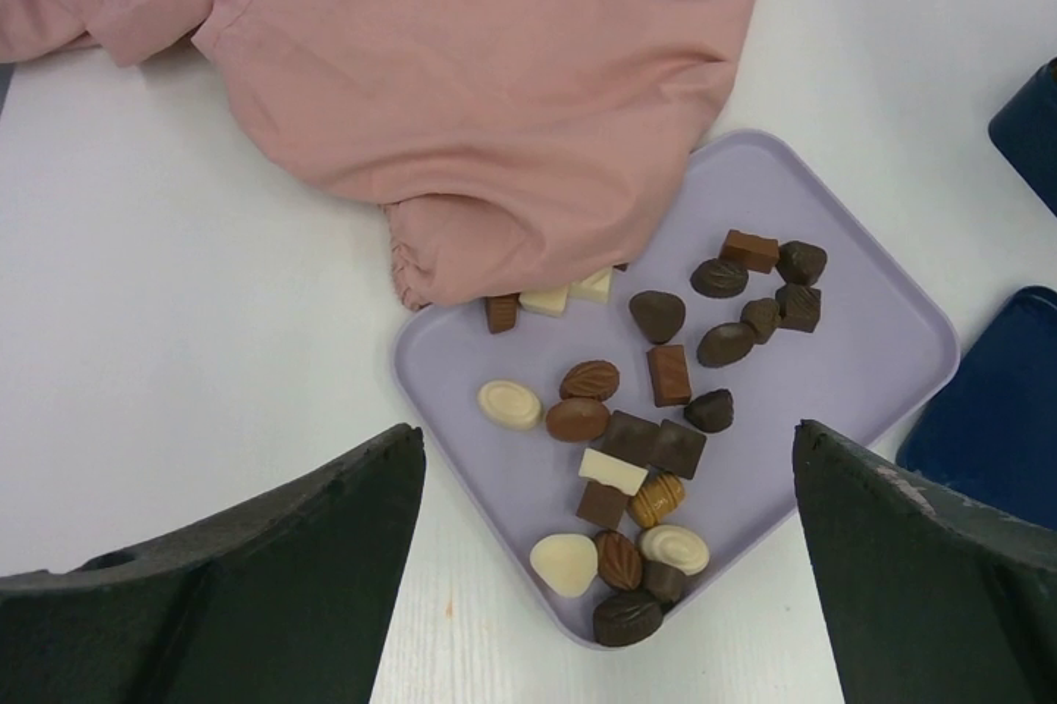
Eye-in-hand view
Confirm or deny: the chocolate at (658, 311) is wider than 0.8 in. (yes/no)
Yes
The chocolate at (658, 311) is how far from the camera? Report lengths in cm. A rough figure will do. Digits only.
38
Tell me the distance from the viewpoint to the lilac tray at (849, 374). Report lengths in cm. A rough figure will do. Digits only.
40
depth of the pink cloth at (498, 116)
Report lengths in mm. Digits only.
385
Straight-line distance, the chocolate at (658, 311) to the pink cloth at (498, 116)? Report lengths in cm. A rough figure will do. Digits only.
15
